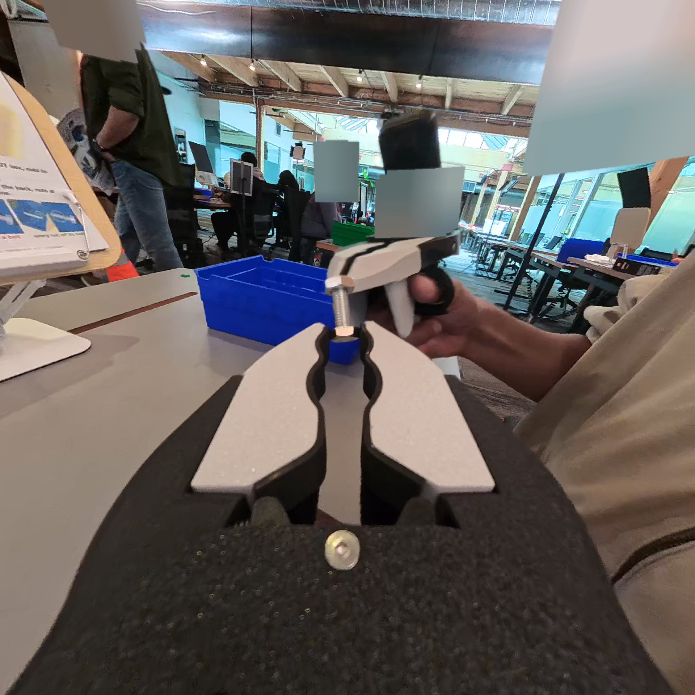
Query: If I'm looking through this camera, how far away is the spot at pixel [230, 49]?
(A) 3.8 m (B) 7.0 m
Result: A
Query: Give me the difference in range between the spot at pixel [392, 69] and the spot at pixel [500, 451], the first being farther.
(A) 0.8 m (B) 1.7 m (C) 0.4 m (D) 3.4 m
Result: D
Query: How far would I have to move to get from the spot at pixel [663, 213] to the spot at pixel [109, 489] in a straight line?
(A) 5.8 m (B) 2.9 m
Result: A
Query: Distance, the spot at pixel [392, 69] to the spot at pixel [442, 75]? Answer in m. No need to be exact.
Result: 0.6 m
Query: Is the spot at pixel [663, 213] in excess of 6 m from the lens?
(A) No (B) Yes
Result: A
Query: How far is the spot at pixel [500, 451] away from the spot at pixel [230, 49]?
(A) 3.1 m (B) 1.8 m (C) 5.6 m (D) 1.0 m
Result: C
